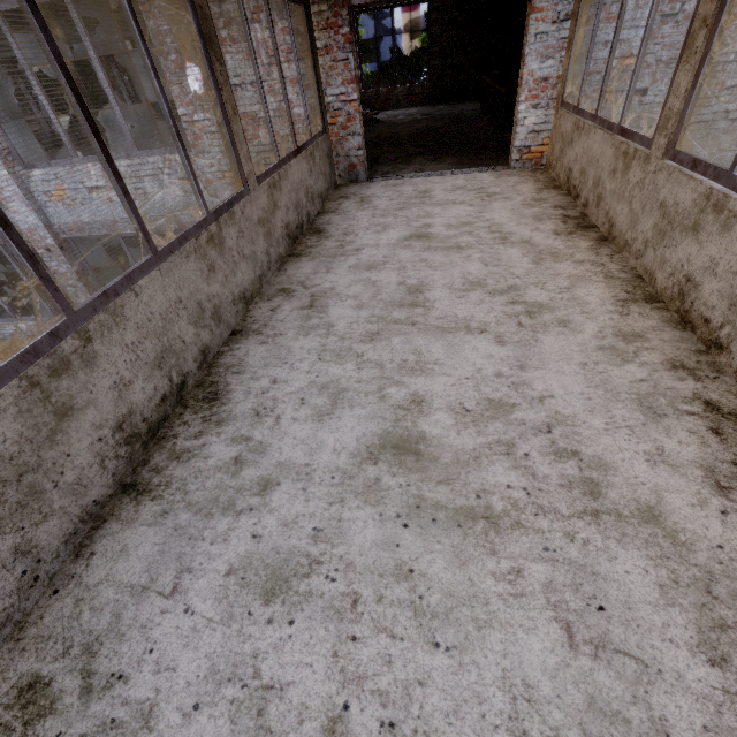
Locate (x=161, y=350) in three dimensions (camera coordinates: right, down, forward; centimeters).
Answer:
(-132, -11, 235)

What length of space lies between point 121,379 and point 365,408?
139 centimetres

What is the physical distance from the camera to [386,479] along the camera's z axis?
6.21 ft

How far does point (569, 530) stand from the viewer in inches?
63.1

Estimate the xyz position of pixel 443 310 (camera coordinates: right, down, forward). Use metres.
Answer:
(0.62, -0.48, 3.04)

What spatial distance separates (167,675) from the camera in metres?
1.37

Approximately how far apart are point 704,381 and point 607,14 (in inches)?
213

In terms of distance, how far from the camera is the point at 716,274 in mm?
2283

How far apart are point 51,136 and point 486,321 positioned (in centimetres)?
2277

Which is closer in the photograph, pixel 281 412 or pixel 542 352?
pixel 281 412

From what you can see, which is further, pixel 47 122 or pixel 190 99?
pixel 47 122

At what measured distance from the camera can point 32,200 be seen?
744 cm

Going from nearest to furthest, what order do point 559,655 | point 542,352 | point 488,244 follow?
1. point 559,655
2. point 542,352
3. point 488,244

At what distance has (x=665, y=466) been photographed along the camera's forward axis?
1.78 m

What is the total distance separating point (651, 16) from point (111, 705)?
5.50m

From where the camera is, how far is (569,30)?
4855mm

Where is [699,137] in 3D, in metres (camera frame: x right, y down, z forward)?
(4.86, -3.39, 5.41)

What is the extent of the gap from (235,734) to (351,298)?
2840mm

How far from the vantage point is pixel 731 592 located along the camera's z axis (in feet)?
4.49

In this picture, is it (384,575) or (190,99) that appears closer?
(384,575)

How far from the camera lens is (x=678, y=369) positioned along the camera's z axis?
7.39 feet

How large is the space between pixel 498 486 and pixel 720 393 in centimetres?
145

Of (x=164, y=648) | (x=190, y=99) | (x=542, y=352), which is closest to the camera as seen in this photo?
(x=164, y=648)
